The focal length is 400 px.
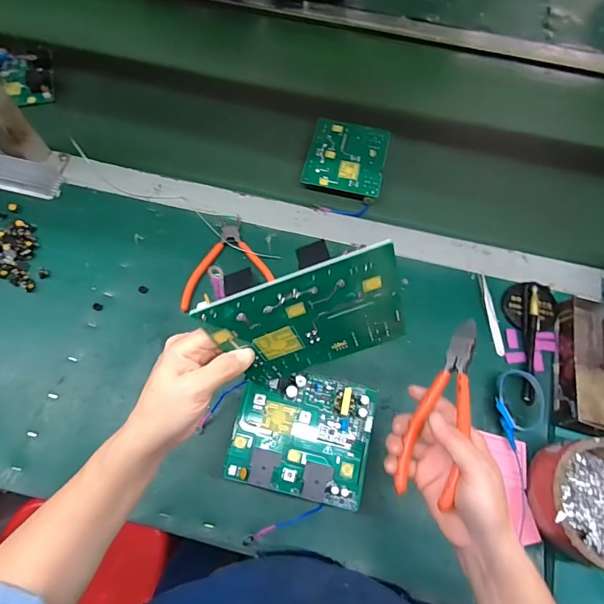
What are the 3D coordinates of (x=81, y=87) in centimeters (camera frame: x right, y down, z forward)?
(-36.2, -35.2, 65.0)

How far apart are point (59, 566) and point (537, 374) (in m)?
0.519

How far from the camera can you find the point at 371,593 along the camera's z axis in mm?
266

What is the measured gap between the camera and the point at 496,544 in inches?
10.51

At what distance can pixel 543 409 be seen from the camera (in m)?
0.466

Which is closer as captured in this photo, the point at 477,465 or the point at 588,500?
the point at 477,465

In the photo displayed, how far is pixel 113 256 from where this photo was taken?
21.16 inches

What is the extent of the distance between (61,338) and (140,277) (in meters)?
0.120

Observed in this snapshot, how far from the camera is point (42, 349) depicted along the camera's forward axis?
0.486 metres

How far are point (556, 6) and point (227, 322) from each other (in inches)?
36.12

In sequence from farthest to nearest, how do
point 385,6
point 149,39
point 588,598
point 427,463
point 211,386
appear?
point 149,39 → point 385,6 → point 588,598 → point 427,463 → point 211,386

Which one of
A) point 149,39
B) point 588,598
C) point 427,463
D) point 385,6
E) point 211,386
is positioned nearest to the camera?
point 211,386

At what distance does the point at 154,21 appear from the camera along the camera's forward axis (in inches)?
32.75

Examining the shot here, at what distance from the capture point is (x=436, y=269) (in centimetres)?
54.7

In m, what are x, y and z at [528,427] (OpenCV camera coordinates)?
(0.265, 0.147, 0.462)

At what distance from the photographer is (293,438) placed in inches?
15.41

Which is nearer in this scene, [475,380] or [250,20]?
[475,380]

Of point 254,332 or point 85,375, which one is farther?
point 85,375

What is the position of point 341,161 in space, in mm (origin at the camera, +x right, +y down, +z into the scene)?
(59, -210, 590)

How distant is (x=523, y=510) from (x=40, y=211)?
712mm

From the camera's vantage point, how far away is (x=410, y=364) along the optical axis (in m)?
0.502

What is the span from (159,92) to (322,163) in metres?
0.394

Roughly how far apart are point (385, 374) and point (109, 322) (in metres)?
0.358
